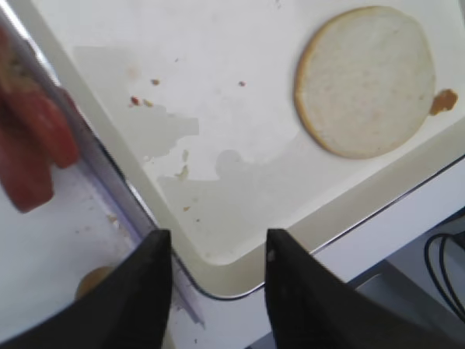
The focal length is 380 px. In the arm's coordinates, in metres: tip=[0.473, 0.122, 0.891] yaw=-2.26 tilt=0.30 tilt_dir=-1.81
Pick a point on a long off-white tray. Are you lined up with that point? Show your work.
Long off-white tray: pixel (239, 194)
Spot straight below the gripper: (167, 172)
Gap right in the picture: about 0.045 m
Gap up in the picture: about -0.019 m
Picture right, in the arm's axes = (cos(yaw), sin(yaw)) = (cos(-2.26), sin(-2.26)) = (-0.636, -0.772)
Picture up, in the arm's axes = (-sin(yaw), cos(yaw)) = (0.772, -0.636)
Move = gap right * picture right + gap up * picture up = 0.045 * (-0.636, -0.772) + (-0.019) * (0.772, -0.636) = (-0.043, -0.023) m
New position = tip + move = (0.473, 0.122) + (-0.043, -0.023) = (0.430, 0.099) m
Distance to move = sqrt((-0.043)^2 + (-0.023)^2) = 0.049 m
Lined up (within 0.02 m)? 0.049 >= 0.02, so no
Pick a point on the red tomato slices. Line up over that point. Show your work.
Red tomato slices: pixel (21, 148)
Spot straight below the gripper: (167, 172)
Gap right in the picture: about -0.066 m
Gap up in the picture: about 0.026 m
Picture right, in the arm's axes = (cos(yaw), sin(yaw)) = (cos(-2.26), sin(-2.26)) = (-0.636, -0.772)
Picture up, in the arm's axes = (-sin(yaw), cos(yaw)) = (0.772, -0.636)
Move = gap right * picture right + gap up * picture up = -0.066 * (-0.636, -0.772) + 0.026 * (0.772, -0.636) = (0.062, 0.034) m
New position = tip + move = (0.473, 0.122) + (0.062, 0.034) = (0.535, 0.156) m
Distance to move = sqrt(0.062^2 + 0.034^2) = 0.071 m
Lined up before the move (within 0.02 m)? 0.071 >= 0.02, so no
